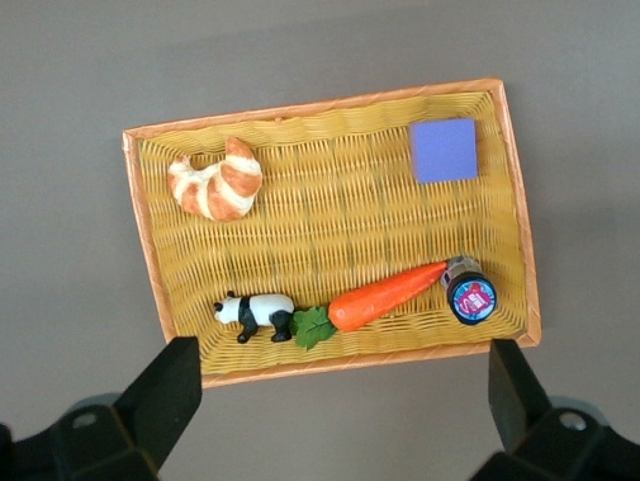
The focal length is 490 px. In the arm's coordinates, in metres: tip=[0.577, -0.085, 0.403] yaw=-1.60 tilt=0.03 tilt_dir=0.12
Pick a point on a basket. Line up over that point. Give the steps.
Basket: at (341, 217)
Spot straight below the gripper: (368, 216)
Offset right in the image ~ -0.031 m
Offset up in the image ~ -0.001 m
Image right, in the arm's axes = (cos(yaw), sin(yaw)) = (cos(-1.60), sin(-1.60)) = (-0.029, -1.000)
Image up, in the arm's axes = (-sin(yaw), cos(yaw)) = (1.000, -0.029)
Move = offset right * image right + offset up * image up = -0.031 * (-0.029, -1.000) + (-0.001) * (1.000, -0.029) = (0.000, 0.031) m
Goal = tip + move = (0.577, -0.085) + (0.000, 0.031) = (0.577, -0.054) m
Distance to move = sqrt(0.000**2 + 0.031**2) = 0.031 m
Lined up to begin with (within 0.02 m)? 0.031 >= 0.02, so no
